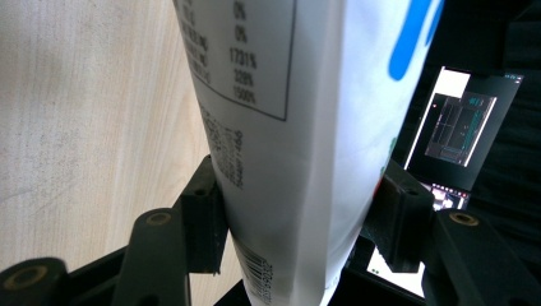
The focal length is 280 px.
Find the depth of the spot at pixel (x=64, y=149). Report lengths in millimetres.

around 153 mm

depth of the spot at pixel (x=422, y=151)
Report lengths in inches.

around 55.5 in

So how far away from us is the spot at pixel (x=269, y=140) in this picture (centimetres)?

around 5.3 cm

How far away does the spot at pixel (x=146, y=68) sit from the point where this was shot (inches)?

around 7.1 in

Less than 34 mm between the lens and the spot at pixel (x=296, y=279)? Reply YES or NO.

NO

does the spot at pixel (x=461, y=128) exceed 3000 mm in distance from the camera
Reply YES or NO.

NO

